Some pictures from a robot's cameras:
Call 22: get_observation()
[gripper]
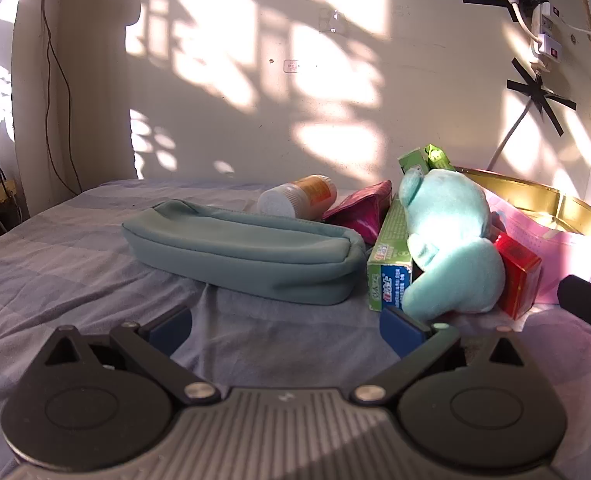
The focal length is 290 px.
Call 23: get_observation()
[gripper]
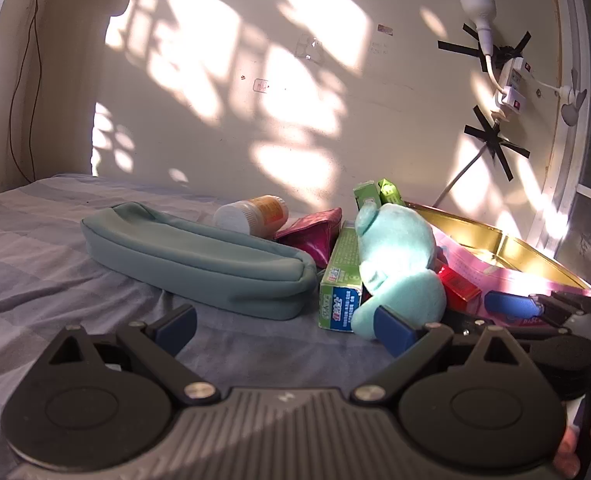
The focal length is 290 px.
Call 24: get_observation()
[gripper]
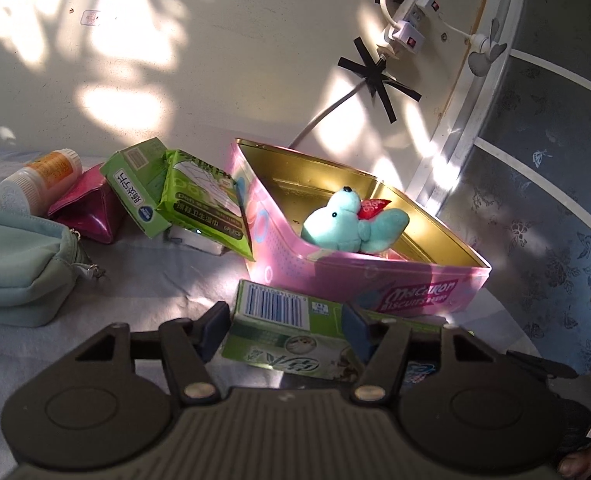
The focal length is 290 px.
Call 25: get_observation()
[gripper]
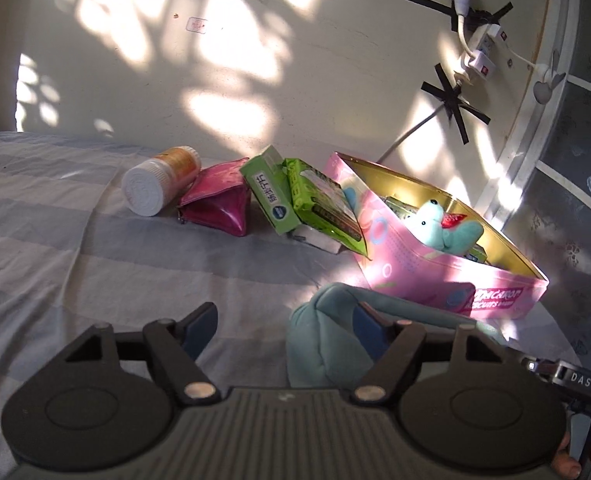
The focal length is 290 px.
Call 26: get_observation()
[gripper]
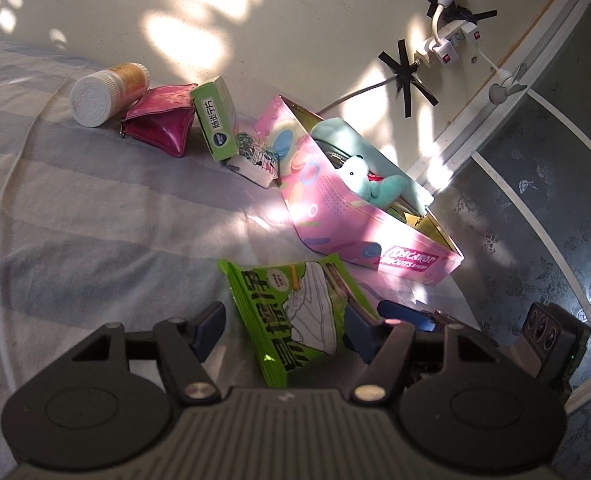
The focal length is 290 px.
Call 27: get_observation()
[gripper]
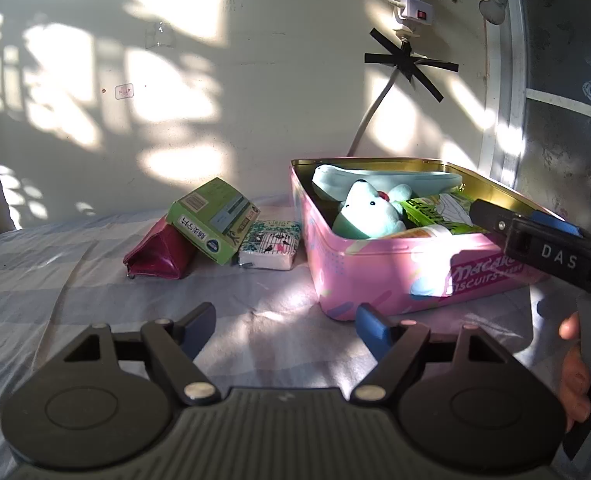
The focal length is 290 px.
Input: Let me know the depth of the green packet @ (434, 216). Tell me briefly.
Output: Approximately 282 millimetres.
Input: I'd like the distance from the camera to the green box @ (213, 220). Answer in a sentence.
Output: That's 285 millimetres.
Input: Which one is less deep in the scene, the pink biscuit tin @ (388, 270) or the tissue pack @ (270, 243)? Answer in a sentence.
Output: The pink biscuit tin is nearer.
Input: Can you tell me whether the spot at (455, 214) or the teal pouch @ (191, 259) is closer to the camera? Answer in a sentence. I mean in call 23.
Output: The teal pouch @ (191, 259) is the nearer one.
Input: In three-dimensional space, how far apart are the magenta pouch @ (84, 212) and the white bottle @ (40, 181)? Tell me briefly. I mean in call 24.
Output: About 56 millimetres, straight-line.
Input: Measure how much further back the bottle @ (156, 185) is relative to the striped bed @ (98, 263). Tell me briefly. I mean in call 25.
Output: Roughly 53 millimetres farther from the camera.
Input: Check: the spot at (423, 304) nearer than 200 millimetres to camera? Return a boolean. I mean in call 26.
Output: false
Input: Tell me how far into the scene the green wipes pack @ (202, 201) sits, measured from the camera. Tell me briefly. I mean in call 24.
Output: Looks like 230 millimetres.
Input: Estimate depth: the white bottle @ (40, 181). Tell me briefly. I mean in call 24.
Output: Somewhere near 175 millimetres.
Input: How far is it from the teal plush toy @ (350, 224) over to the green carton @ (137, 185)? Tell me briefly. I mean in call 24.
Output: Roughly 197 millimetres.
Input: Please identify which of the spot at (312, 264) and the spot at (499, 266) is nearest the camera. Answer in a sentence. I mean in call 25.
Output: The spot at (312, 264) is in front.
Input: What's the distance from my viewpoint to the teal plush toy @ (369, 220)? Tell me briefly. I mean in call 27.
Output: Roughly 277 millimetres.
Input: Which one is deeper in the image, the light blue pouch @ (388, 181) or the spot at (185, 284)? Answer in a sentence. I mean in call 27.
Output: The light blue pouch @ (388, 181), it's more distant.
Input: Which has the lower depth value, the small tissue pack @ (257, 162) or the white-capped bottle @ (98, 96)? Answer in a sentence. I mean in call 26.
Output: The white-capped bottle is closer.
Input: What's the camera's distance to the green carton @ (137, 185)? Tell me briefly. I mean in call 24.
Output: Estimated at 205 millimetres.
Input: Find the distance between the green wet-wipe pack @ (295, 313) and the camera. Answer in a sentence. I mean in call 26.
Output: I'd estimate 181 millimetres.
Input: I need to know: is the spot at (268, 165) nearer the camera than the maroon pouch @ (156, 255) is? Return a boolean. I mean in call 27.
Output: false
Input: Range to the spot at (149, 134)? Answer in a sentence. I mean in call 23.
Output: It's 463 millimetres away.
